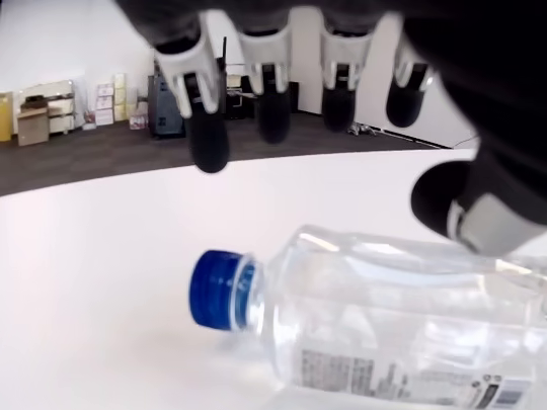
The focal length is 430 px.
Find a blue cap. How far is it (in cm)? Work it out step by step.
Pixel: (213, 285)
Opposite edges: (214, 328), (226, 252)
Span in the image = sqrt((226 - 214)^2 + (328 - 252)^2) = 77 px
Physical span ≈ 2.8 cm
Depth = focal length * physical span / span in the image = 430 * 2.8 / 77 = 15.6 cm
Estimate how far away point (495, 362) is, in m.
0.12
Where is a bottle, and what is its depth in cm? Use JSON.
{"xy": [383, 318], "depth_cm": 12.3}
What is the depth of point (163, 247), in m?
0.26
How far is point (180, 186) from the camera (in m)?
0.39
